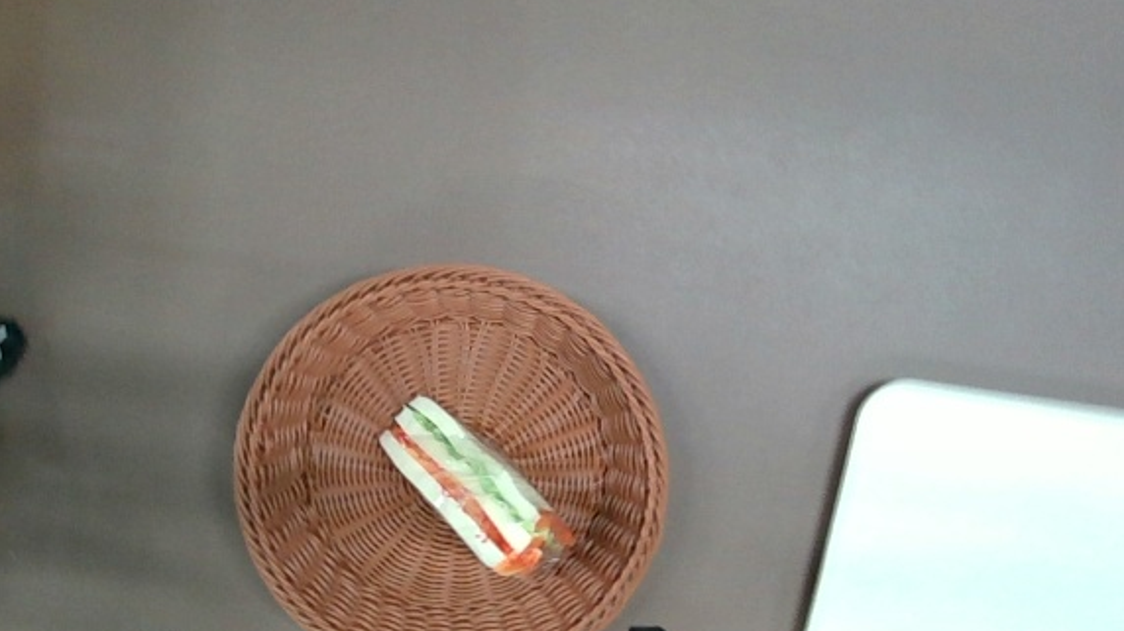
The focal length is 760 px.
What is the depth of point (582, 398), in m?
0.548
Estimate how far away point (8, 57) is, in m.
0.523
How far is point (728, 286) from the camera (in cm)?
54.8
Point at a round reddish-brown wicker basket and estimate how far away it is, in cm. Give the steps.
Pixel: (352, 553)
Opposite edges: (236, 475), (667, 475)
Apparent size = 667 - 236 = 431 px
Actual size ~ 29.1 cm
Depth = focal length * actual size / apparent size = 760 * 29.1 / 431 = 51.3 cm
